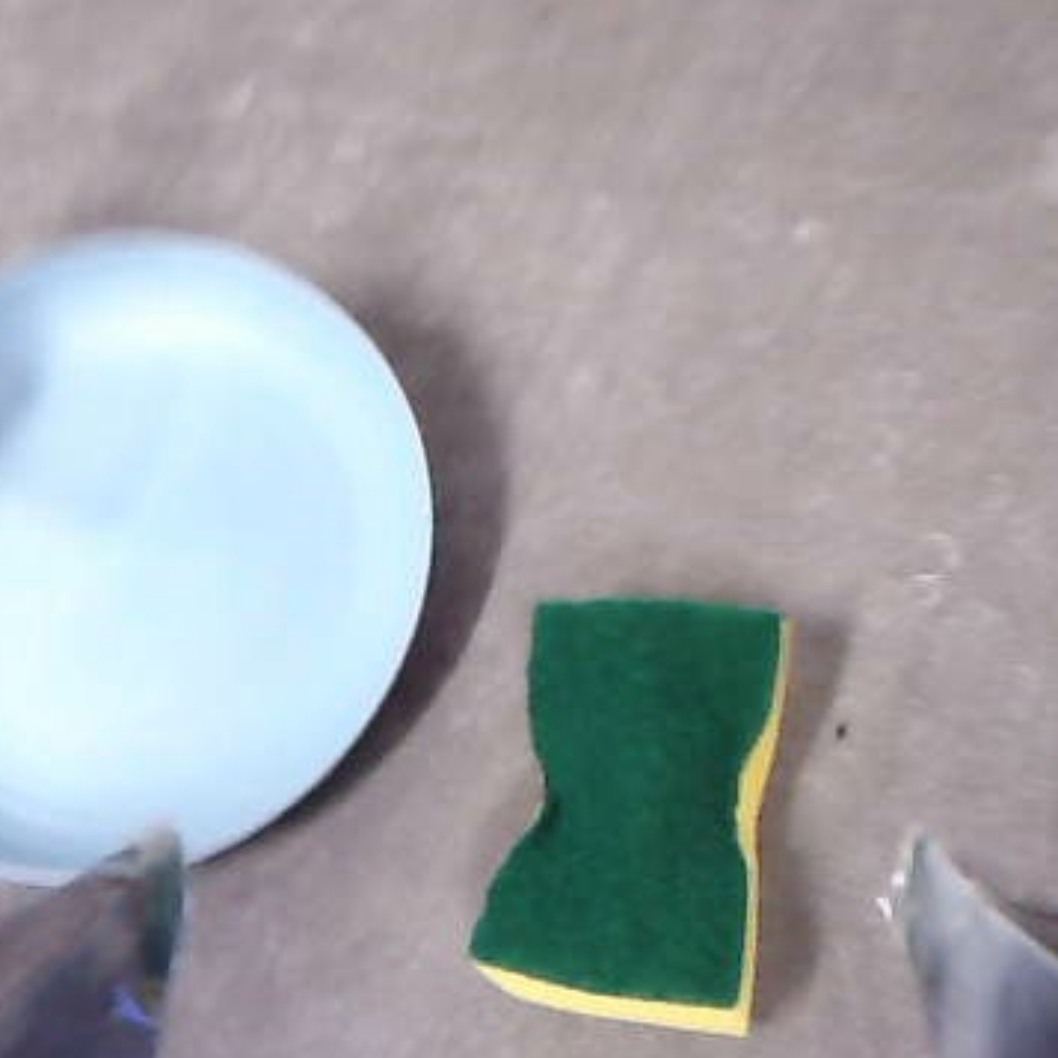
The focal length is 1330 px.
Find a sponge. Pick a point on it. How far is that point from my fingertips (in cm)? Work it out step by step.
Where the fingertips would meet: at (546, 867), depth: about 13.4 cm
Sponge: at (620, 908), depth: about 31.3 cm
Ahead = object depth - fingertip depth = 31.3 - 13.4 = 17.9 cm
Right of the fingertips: about 1.7 cm
Down from the fingertips: about 4.4 cm
Distance = sqrt(ahead^2 + right^2 + down^2) = sqrt(17.9^2 + 1.7^2 + 4.4^2) = 18.5 cm
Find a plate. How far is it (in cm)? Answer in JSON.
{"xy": [105, 606], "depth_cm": 43.9}
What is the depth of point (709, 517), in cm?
38.9
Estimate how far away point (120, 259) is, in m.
0.469
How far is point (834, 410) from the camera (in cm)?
39.0
